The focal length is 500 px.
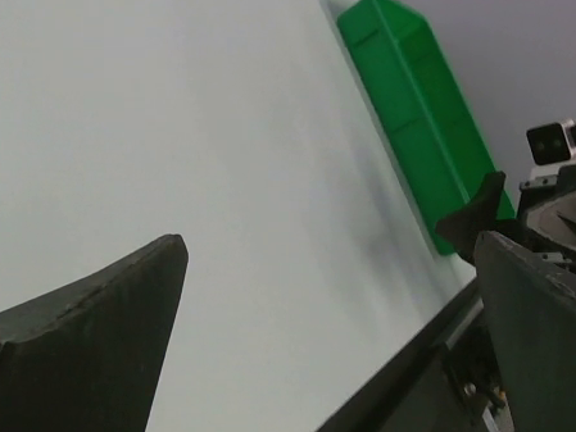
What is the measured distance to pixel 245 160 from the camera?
1.223 ft

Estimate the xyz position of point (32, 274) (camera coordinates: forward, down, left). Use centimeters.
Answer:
(22.7, 2.6, 11.2)

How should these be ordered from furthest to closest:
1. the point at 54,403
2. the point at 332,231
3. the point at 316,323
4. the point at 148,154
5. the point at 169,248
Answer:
the point at 332,231, the point at 316,323, the point at 148,154, the point at 169,248, the point at 54,403

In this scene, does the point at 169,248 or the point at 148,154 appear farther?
the point at 148,154

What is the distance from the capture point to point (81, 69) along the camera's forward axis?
287 millimetres

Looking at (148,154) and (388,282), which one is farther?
(388,282)

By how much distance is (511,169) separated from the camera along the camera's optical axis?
2.713 feet

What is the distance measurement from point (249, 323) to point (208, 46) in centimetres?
21.9

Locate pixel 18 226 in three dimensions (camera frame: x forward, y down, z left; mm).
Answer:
(231, 4, 120)

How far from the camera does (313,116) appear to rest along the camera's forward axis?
48.7cm

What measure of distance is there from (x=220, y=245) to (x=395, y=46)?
0.403m

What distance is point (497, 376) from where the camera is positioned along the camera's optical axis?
544 mm

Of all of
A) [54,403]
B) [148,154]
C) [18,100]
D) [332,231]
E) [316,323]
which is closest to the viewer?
[54,403]

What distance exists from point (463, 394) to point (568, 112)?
0.519 m

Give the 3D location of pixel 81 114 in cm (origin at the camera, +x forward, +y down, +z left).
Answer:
(27.6, -5.6, 11.3)

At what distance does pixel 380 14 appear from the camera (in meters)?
0.603

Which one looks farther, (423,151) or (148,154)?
(423,151)

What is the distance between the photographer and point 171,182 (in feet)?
1.011

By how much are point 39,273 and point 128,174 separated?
7.7 cm

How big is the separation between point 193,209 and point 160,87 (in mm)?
87

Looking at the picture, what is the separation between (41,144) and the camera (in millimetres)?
252

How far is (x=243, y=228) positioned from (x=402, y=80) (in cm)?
36.4

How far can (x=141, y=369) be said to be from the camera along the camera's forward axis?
0.397 ft
